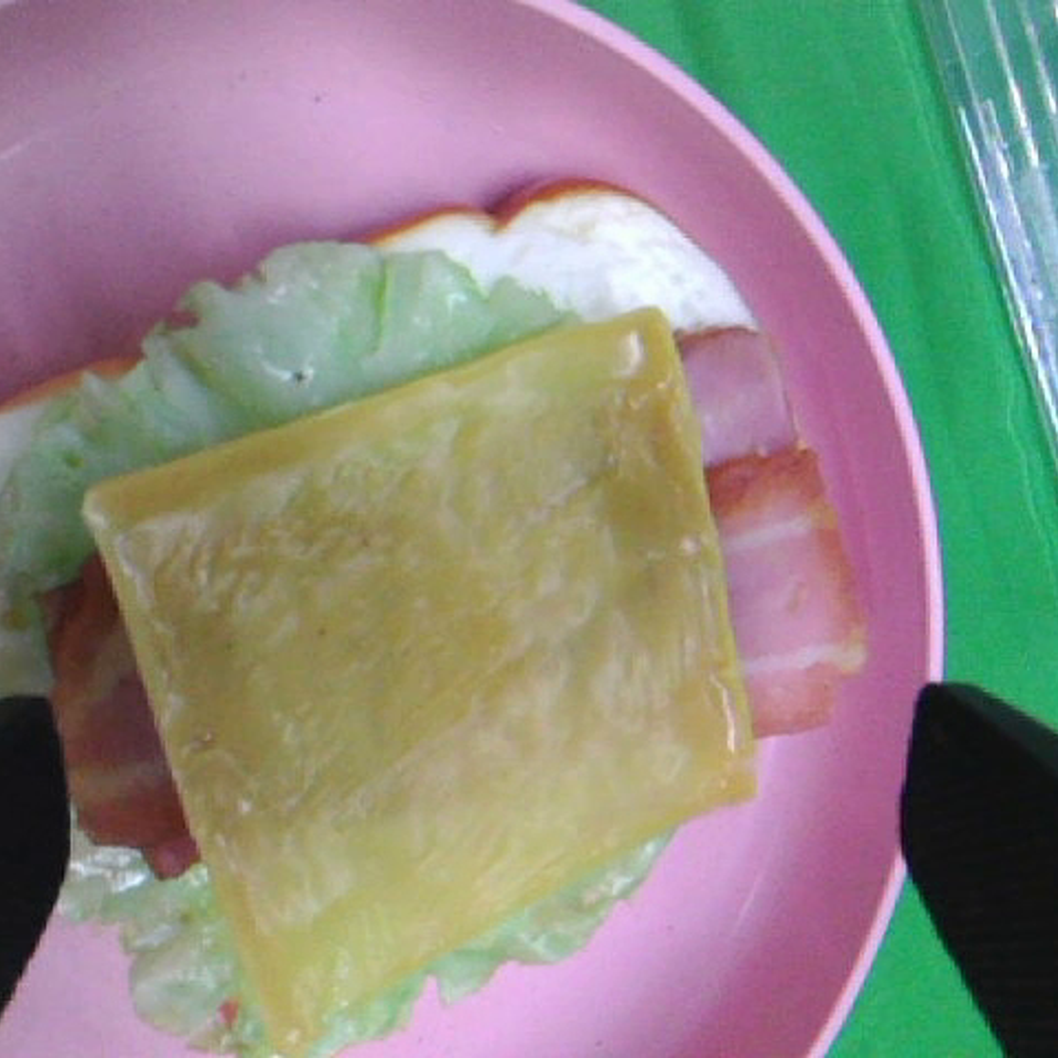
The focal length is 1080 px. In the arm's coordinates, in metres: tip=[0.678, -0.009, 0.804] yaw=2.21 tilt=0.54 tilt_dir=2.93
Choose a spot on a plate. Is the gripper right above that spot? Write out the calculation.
Plate: pixel (16, 175)
Going straight down, the gripper lands at: (391, 710)
Gap right in the picture ≈ -0.045 m
Gap up in the picture ≈ 0.073 m
Picture right, in the arm's axes = (cos(yaw), sin(yaw)) = (cos(2.21), sin(2.21)) = (-0.597, 0.803)
Picture up, in the arm's axes = (-sin(yaw), cos(yaw)) = (-0.803, -0.597)
Move = gap right * picture right + gap up * picture up = -0.045 * (-0.597, 0.803) + 0.073 * (-0.803, -0.597) = (-0.032, -0.080) m
Target = tip + move = (0.678, -0.009) + (-0.032, -0.080) = (0.646, -0.089) m
Length of the move = sqrt((-0.032)^2 + (-0.080)^2) = 0.086 m
Lined up (within 0.02 m)? 0.086 >= 0.02, so no
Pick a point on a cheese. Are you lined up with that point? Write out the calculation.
Cheese: pixel (428, 618)
Going straight down, the gripper lands at: (391, 710)
Gap right in the picture ≈ 0.005 m
Gap up in the picture ≈ 0.012 m
Picture right, in the arm's axes = (cos(yaw), sin(yaw)) = (cos(2.21), sin(2.21)) = (-0.597, 0.803)
Picture up, in the arm's axes = (-sin(yaw), cos(yaw)) = (-0.803, -0.597)
Move = gap right * picture right + gap up * picture up = 0.005 * (-0.597, 0.803) + 0.012 * (-0.803, -0.597) = (-0.013, -0.003) m
Target = tip + move = (0.678, -0.009) + (-0.013, -0.003) = (0.665, -0.012) m
Length of the move = sqrt((-0.013)^2 + (-0.003)^2) = 0.013 m
Lined up (within 0.02 m)? 0.013 < 0.02, so yes
